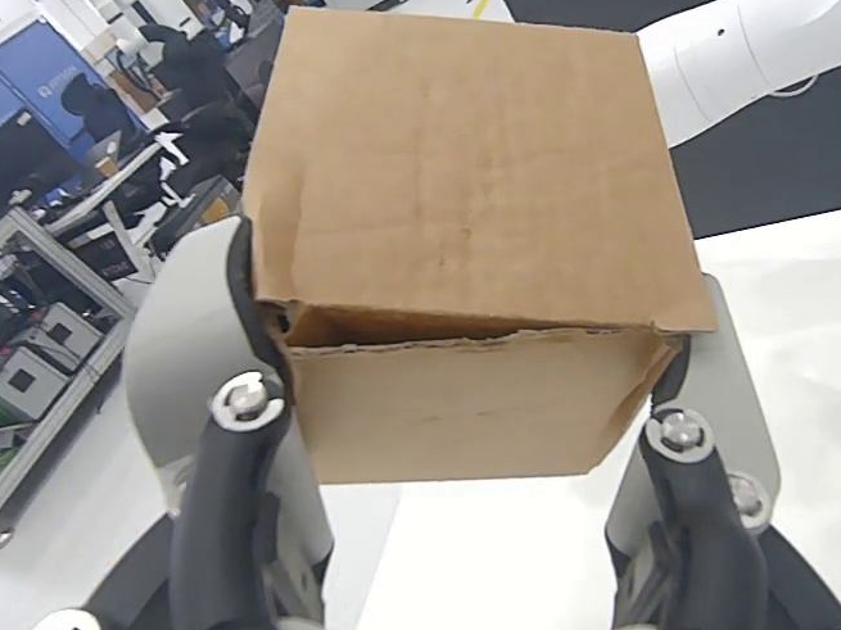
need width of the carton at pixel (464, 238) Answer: 78 mm
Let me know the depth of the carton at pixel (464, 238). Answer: 107 mm
